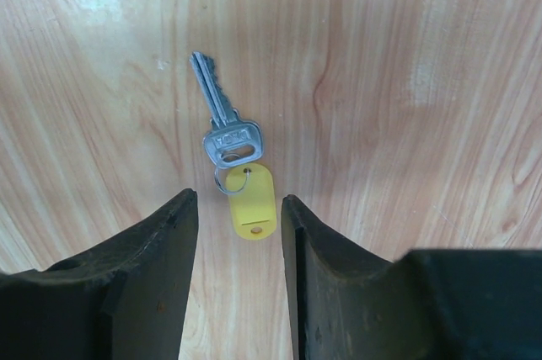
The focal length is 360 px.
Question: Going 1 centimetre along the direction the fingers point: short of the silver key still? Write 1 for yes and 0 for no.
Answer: 1

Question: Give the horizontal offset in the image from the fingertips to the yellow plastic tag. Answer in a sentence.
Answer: That's 0.6 centimetres to the right.

